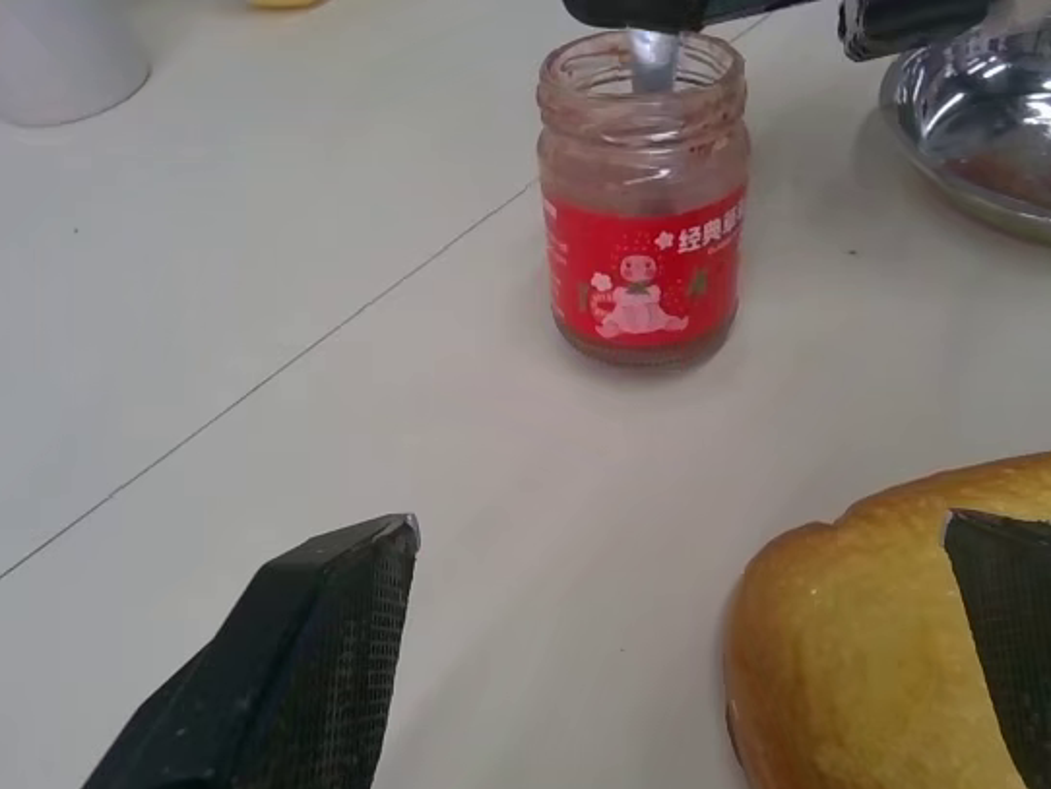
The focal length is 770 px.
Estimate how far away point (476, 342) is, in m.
0.25
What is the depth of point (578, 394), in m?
0.23
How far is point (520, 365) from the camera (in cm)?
24.2
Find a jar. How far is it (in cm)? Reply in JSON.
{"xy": [642, 169], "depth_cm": 17.5}
